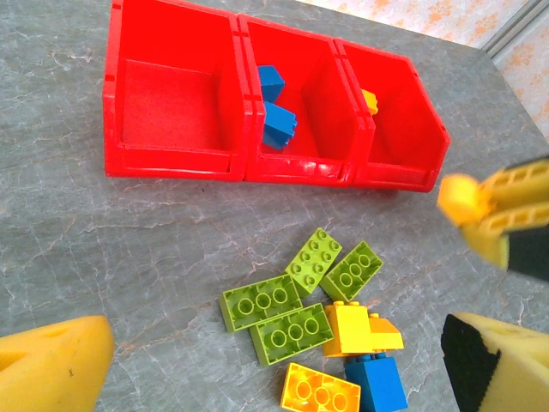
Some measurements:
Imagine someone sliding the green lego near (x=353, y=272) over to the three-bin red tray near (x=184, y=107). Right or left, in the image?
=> left
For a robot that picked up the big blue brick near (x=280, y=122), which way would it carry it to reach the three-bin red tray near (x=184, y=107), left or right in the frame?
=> left
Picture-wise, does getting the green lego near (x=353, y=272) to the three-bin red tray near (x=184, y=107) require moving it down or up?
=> up
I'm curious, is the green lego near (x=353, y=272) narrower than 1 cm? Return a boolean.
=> false
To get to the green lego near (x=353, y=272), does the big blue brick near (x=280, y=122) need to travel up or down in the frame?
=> down
